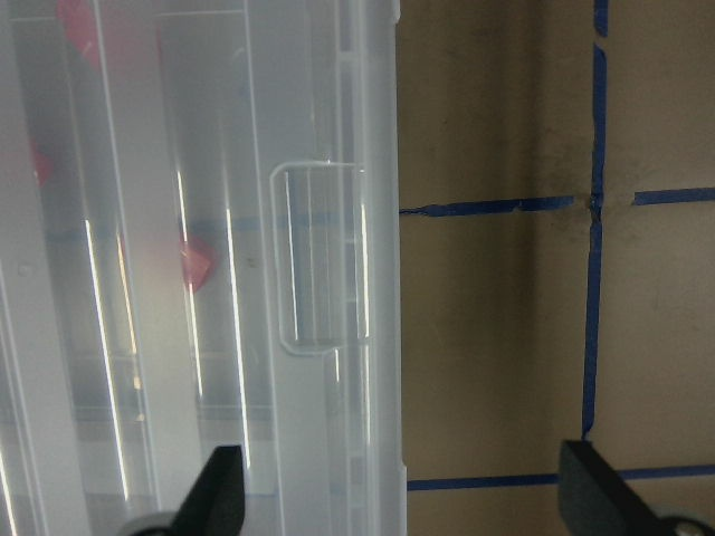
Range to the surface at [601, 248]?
Around 41 centimetres.
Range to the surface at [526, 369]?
Around 43 centimetres.
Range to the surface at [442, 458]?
Around 45 centimetres.
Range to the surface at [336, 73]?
Around 22 centimetres.
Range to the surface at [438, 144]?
Around 40 centimetres.
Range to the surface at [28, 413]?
Around 26 centimetres.
